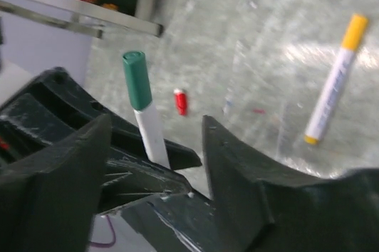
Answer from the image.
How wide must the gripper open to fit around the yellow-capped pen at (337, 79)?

1.7cm.

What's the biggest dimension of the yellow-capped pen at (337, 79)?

12.2cm.

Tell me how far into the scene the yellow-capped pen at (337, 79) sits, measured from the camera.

25.0cm.

